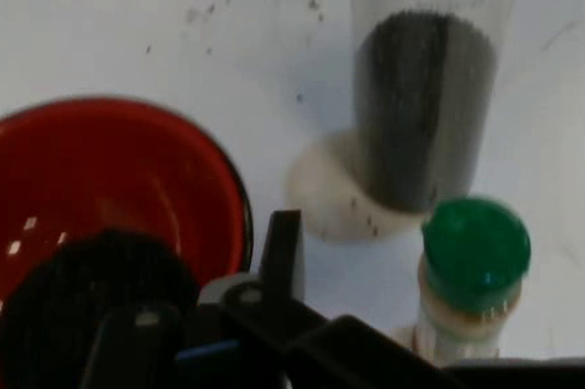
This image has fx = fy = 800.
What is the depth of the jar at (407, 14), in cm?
30.5
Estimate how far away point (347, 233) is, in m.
0.397
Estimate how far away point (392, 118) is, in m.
0.343
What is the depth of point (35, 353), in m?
0.355
